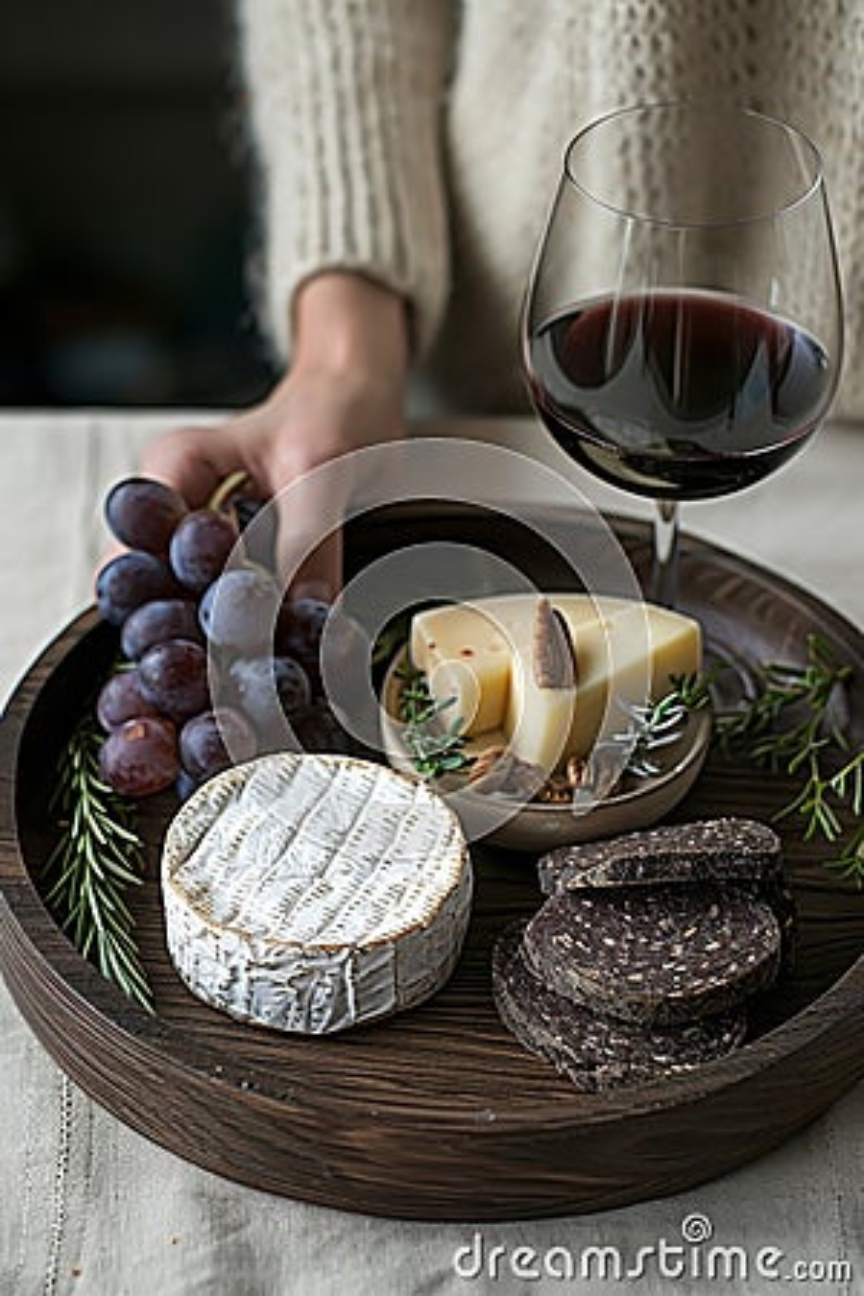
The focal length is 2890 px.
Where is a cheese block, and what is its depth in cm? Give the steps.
Location: (315, 891)
Opposite edges: (162, 891), (470, 891)
Size in pixels = 470 - 162 = 308 px
Actual size ≈ 10.0 cm
Distance from the camera = focal length * actual size / size in pixels = 2890 * 10.0 / 308 = 93.8 cm
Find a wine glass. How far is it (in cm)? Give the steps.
Location: (684, 303)
Opposite edges: (660, 597), (701, 108)
Size in pixels = sqrt((701 - 660)^2 + (597 - 108)^2) = 491 px
Actual size ≈ 17.5 cm
Distance from the camera = focal length * actual size / size in pixels = 2890 * 17.5 / 491 = 103.0 cm
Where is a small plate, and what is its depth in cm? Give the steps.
Location: (557, 819)
Opposite edges: (387, 758), (681, 799)
Size in pixels = sqrt((681 - 387)^2 + (799 - 758)^2) = 297 px
Actual size ≈ 10.2 cm
Distance from the camera = focal length * actual size / size in pixels = 2890 * 10.2 / 297 = 99.3 cm
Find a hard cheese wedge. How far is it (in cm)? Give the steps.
Location: (508, 666)
Opposite edges: (424, 672), (701, 658)
Size in pixels = sqrt((701 - 424)^2 + (672 - 658)^2) = 277 px
Actual size ≈ 9.7 cm
Distance from the camera = focal length * actual size / size in pixels = 2890 * 9.7 / 277 = 101.2 cm
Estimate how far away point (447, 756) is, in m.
0.995
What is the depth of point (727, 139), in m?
1.105
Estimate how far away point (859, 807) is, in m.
1.031
